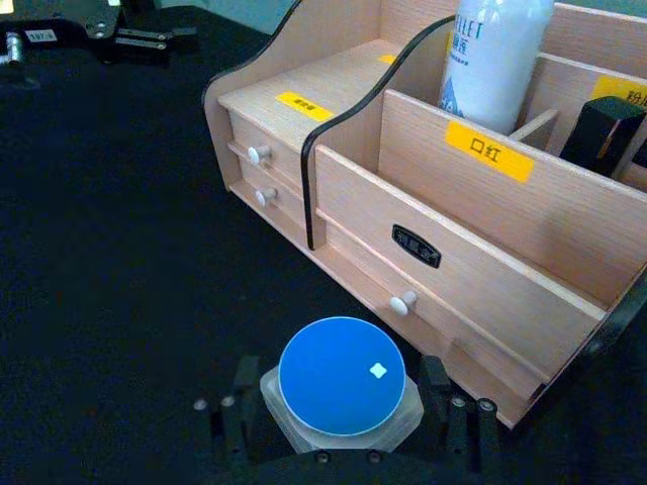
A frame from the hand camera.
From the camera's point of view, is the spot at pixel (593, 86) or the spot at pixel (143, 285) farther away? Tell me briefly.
Farther: the spot at pixel (143, 285)

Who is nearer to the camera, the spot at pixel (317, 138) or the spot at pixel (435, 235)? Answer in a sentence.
The spot at pixel (435, 235) is nearer.

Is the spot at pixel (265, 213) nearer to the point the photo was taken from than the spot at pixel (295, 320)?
No

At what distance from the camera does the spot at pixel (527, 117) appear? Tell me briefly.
Close to 241 millimeters.

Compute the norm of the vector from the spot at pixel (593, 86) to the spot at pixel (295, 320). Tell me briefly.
Around 212 millimeters.

